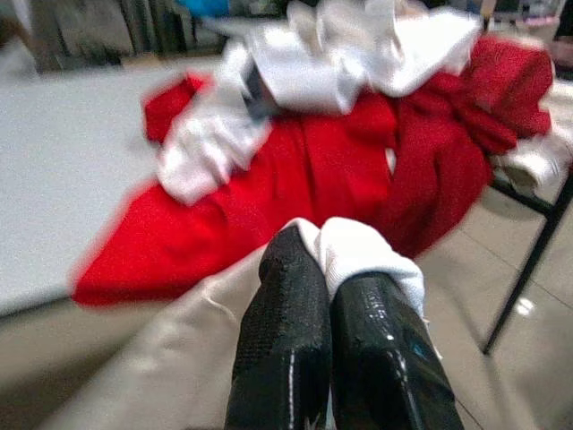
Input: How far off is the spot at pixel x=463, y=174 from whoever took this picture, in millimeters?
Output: I'd say 402 millimeters.
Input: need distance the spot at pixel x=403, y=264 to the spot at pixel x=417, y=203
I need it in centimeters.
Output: Just about 33.8 centimeters.
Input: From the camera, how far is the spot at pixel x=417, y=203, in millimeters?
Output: Approximately 391 millimeters.
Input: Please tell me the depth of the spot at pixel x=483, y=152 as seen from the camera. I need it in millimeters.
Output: Roughly 419 millimeters.
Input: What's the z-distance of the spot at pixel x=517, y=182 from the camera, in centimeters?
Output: Depth: 41.9 centimeters.
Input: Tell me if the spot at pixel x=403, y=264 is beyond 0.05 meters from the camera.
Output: yes
